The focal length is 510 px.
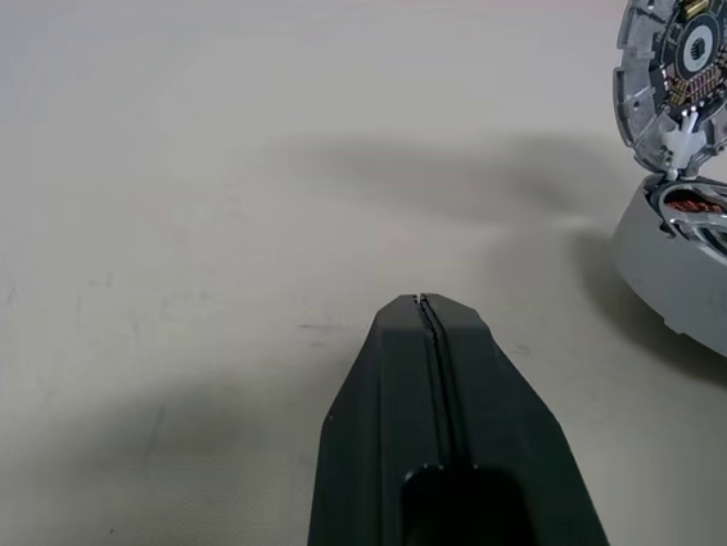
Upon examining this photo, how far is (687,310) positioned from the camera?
0.149m

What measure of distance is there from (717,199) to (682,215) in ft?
0.064

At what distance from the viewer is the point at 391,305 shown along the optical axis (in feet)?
0.293

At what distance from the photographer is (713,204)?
6.49 inches

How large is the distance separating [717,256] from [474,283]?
0.072 meters

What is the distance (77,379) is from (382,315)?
0.087 m

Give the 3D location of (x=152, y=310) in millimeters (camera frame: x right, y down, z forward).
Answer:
(-60, 11, 146)

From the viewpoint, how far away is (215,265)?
163 mm

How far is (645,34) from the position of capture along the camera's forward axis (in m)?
0.168

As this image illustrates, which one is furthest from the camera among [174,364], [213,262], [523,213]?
[523,213]

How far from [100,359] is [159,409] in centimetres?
2.3

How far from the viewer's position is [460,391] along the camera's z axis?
0.065 m

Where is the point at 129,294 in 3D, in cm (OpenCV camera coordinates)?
(-6.8, 0.6, 14.9)

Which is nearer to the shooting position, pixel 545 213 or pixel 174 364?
pixel 174 364

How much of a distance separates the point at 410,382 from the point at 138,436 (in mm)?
80

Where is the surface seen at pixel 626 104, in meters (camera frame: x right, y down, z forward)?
(0.093, -0.060, 0.177)

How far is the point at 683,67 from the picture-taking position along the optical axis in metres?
0.175

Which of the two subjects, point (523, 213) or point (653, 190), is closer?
point (653, 190)

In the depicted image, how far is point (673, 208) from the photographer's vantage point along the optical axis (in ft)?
0.527

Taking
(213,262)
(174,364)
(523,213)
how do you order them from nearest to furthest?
(174,364), (213,262), (523,213)

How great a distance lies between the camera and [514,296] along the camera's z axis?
0.571 ft

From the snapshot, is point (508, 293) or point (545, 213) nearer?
point (508, 293)
